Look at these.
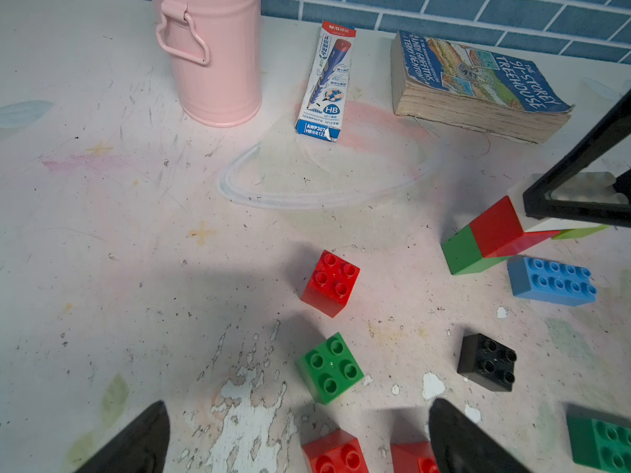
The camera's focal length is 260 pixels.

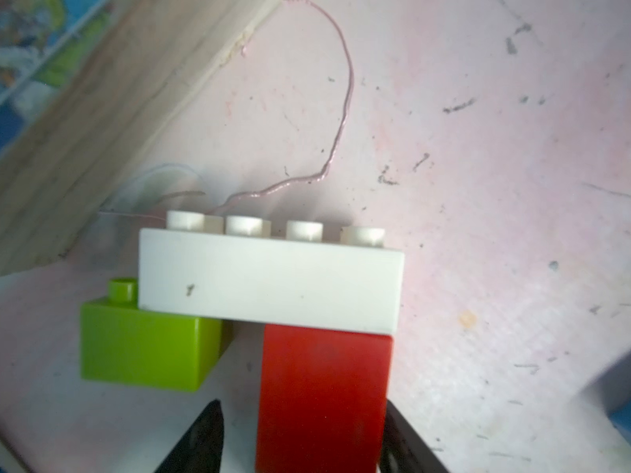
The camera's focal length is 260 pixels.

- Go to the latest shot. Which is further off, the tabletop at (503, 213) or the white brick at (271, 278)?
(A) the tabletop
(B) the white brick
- (A)
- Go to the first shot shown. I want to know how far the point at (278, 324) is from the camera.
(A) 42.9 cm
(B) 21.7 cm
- (B)
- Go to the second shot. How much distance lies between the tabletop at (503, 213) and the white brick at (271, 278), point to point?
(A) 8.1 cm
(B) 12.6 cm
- (A)
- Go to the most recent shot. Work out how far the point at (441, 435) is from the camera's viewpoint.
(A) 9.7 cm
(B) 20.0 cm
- (A)
